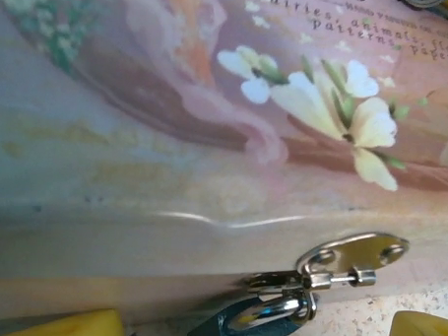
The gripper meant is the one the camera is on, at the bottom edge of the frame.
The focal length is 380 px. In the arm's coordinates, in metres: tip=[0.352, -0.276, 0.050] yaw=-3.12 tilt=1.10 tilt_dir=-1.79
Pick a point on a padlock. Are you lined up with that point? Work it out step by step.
Padlock: pixel (248, 324)
Going straight down, the gripper lands at: (255, 330)
Error right in the image ≈ -0.004 m
Error up in the image ≈ 0.000 m
Image right, in the arm's axes = (cos(yaw), sin(yaw)) = (cos(-3.12), sin(-3.12)) = (-1.000, -0.022)
Image up, in the arm's axes = (-sin(yaw), cos(yaw)) = (0.022, -1.000)
Move = error right × image right + error up × image up = -0.004 × (-1.000, -0.022) + 0.000 × (0.022, -1.000) = (0.004, 0.000) m
New position = tip + move = (0.352, -0.276) + (0.004, 0.000) = (0.356, -0.276) m
Length of the move = √(0.004² + 0.000²) = 0.004 m
Lined up (within 0.02 m)? 0.004 < 0.02, so yes
